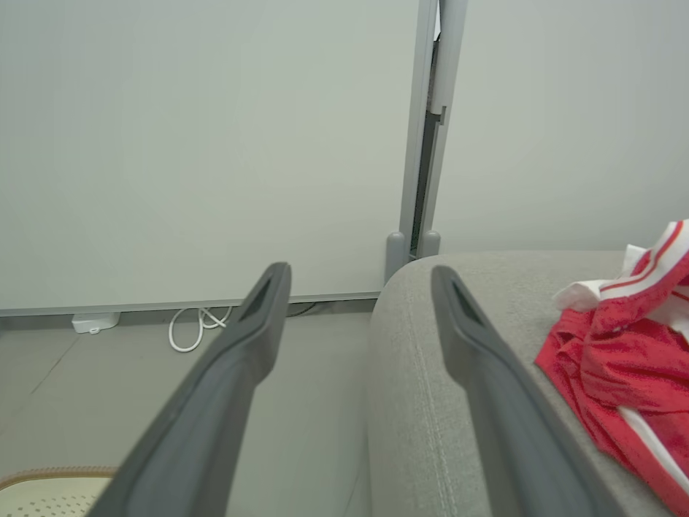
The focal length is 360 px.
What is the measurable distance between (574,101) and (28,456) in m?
1.162

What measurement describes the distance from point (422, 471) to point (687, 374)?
0.195 meters

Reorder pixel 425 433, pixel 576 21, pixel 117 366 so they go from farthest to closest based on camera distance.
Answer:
1. pixel 117 366
2. pixel 576 21
3. pixel 425 433

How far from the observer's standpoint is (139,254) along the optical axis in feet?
2.515

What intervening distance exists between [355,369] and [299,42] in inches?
24.65

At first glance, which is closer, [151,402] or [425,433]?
[425,433]

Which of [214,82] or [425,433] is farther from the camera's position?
[214,82]

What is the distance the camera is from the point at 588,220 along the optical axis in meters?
0.774

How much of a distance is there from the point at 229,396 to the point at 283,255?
28.66 inches

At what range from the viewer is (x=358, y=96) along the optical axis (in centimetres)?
62.6

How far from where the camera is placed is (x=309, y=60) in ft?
1.941

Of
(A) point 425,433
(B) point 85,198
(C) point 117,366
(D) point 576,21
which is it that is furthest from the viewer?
(C) point 117,366

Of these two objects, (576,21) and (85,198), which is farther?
(85,198)

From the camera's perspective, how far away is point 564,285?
0.401m

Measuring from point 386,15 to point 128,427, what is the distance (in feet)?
2.776

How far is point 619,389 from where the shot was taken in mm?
232

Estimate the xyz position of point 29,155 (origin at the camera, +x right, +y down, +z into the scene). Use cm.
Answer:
(-56.5, -18.4, 64.4)

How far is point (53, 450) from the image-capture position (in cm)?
62.3

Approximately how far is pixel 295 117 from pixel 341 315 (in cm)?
49.2

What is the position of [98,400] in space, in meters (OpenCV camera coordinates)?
(-0.483, 0.279, 0.710)

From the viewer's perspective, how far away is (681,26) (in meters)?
0.557

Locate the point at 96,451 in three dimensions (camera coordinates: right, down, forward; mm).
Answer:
(-429, 334, 622)

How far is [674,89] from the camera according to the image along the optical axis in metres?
0.616
